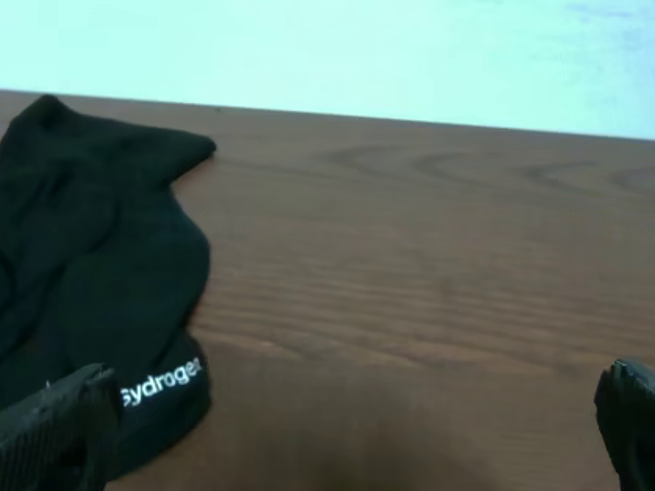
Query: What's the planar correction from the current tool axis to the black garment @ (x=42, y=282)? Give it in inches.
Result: It's 8.0 in to the left and 4.4 in down.
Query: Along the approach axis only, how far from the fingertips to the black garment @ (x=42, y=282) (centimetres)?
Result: 19.7 cm along the approach axis.
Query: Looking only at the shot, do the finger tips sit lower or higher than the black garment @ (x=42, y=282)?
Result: The finger tips are lower in the shot.
